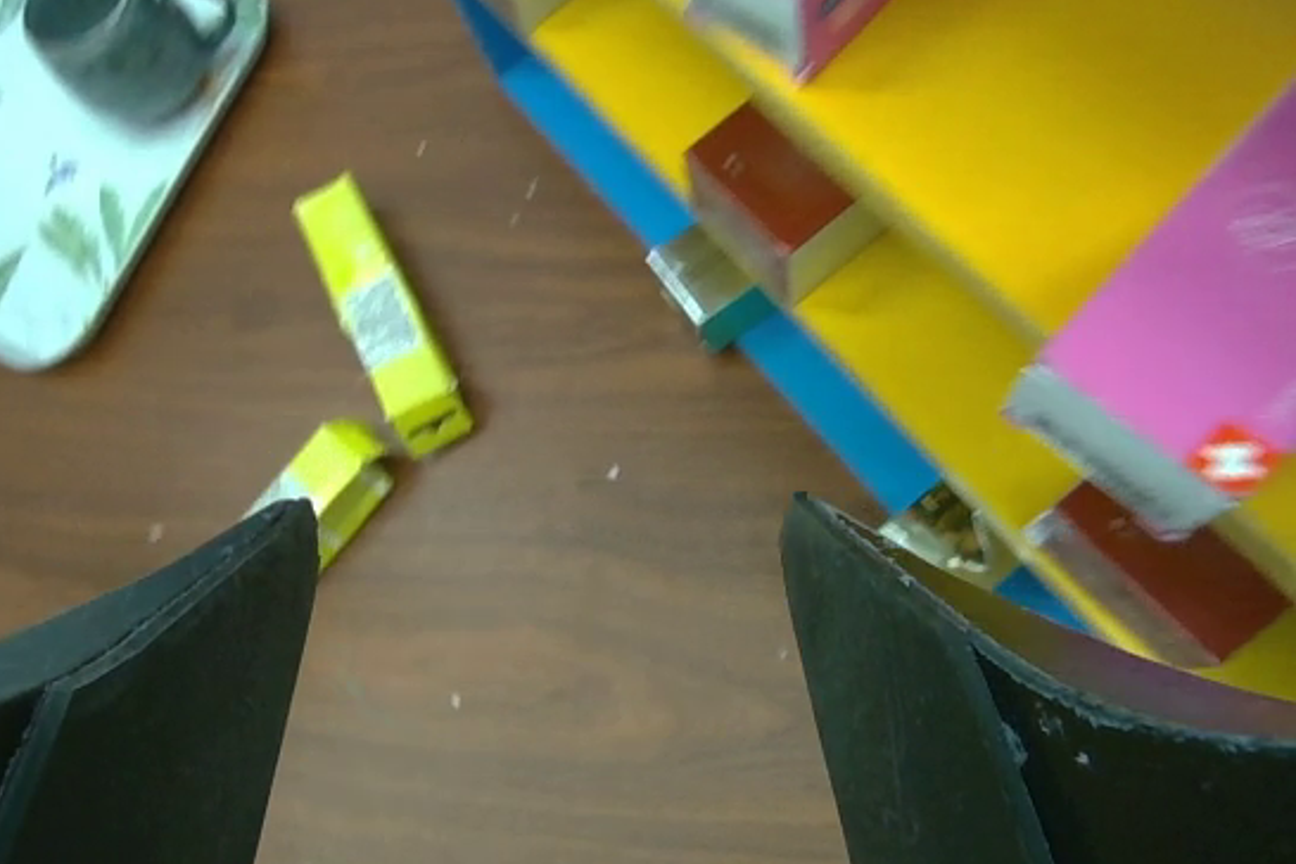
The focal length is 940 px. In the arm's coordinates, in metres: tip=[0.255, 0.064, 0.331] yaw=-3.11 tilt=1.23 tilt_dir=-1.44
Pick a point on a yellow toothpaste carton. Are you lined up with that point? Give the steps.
Yellow toothpaste carton: at (380, 316)
Going straight down, the gripper lands at: (738, 648)
Error right in the image ≈ -0.180 m
Error up in the image ≈ 0.178 m
Image right, in the arm's axes = (cos(yaw), sin(yaw)) = (cos(-3.11), sin(-3.11)) = (-1.000, -0.032)
Image up, in the arm's axes = (-sin(yaw), cos(yaw)) = (0.032, -1.000)
Move = error right × image right + error up × image up = -0.180 × (-1.000, -0.032) + 0.178 × (0.032, -1.000) = (0.186, -0.172) m
Target = tip + move = (0.255, 0.064) + (0.186, -0.172) = (0.441, -0.108) m
Distance to move = √(0.186² + (-0.172)²) = 0.253 m
Lined up (within 0.02 m)? 0.253 ≥ 0.02, so no
